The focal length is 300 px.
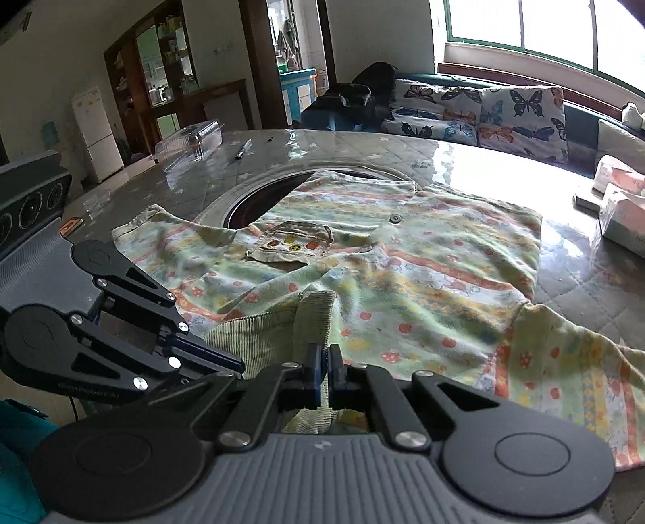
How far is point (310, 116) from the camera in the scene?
1439 millimetres

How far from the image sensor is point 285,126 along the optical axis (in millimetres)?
2669

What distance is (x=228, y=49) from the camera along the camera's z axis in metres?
2.125

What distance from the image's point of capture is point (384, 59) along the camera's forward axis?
1.671m

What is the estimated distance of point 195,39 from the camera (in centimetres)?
214.5

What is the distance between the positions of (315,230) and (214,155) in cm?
46.2

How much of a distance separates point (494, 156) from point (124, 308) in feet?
1.963

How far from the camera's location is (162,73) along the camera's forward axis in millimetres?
3423

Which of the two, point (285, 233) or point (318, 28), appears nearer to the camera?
point (285, 233)

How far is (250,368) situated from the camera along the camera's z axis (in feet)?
0.655

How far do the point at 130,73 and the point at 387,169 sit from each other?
16.078 ft

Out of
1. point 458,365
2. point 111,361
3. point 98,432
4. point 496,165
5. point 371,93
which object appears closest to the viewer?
point 98,432

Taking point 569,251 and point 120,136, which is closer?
point 569,251

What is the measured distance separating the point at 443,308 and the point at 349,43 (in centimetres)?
229.0

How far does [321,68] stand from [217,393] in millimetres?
4454

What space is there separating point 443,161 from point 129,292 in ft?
1.588

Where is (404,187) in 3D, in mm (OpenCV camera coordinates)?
(111, -124, 384)

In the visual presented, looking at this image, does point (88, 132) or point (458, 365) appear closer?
point (458, 365)

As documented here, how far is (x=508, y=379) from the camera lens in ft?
0.543

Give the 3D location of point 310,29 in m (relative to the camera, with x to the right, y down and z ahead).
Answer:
(-0.165, -3.568, 3.177)

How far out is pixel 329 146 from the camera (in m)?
0.558

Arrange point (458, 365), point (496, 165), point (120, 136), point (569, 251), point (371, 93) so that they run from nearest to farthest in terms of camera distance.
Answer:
1. point (458, 365)
2. point (569, 251)
3. point (496, 165)
4. point (371, 93)
5. point (120, 136)

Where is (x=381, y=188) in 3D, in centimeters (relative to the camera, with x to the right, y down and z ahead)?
(8.1, -12.6, 39.5)
